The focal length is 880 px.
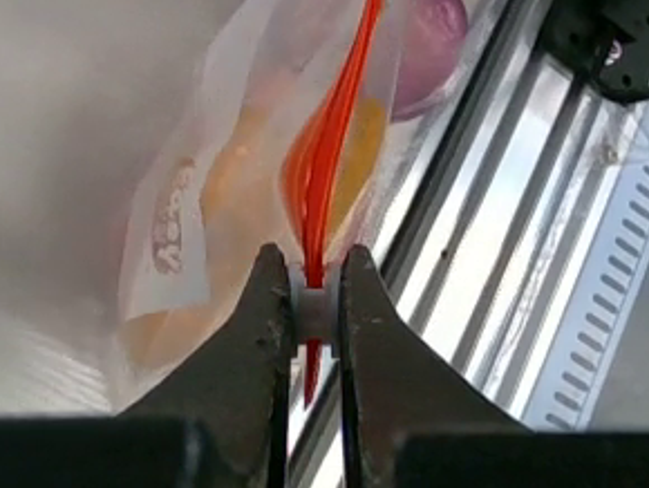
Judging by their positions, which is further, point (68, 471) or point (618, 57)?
point (618, 57)

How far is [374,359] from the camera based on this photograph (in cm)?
9.7

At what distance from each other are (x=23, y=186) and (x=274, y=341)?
10.83 inches

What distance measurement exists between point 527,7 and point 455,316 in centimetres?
16.7

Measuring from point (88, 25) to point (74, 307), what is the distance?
0.385ft

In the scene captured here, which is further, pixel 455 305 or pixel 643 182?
pixel 643 182

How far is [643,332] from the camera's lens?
477mm

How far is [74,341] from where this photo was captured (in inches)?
14.13

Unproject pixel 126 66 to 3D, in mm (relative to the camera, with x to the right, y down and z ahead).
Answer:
(-84, -76, 367)

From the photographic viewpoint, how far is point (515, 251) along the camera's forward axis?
445mm

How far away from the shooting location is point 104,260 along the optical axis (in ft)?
1.194

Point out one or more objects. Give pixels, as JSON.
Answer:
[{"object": "bag", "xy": [256, 130]}]

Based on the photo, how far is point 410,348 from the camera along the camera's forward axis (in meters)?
0.100

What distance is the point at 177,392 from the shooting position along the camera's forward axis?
8.8 cm

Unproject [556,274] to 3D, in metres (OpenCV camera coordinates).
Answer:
(0.120, 0.015, 0.454)

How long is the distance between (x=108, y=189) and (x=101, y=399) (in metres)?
0.086

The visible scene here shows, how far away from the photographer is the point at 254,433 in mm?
77

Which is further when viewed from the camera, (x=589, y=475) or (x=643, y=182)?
(x=643, y=182)
